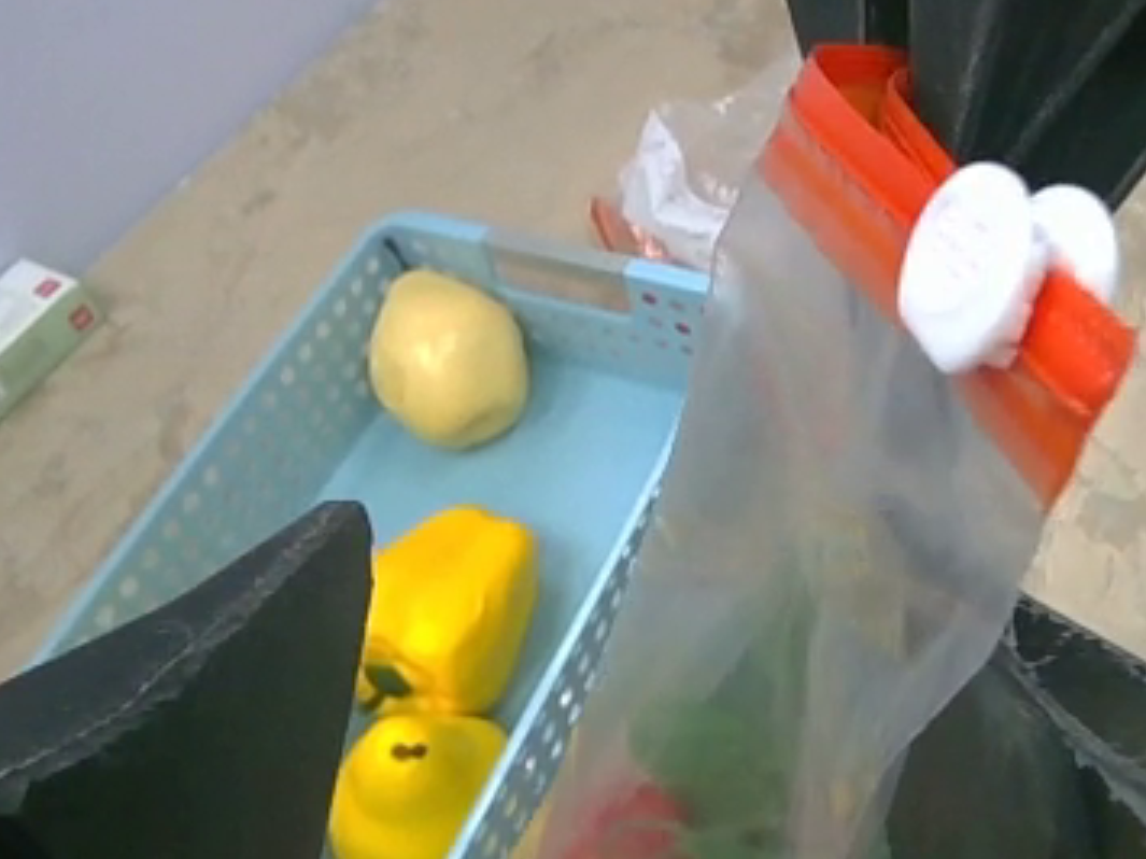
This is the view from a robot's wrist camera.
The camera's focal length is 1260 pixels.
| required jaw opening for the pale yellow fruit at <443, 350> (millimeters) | 80 |
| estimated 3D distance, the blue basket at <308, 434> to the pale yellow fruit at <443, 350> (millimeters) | 85 |
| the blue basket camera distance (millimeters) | 614 |
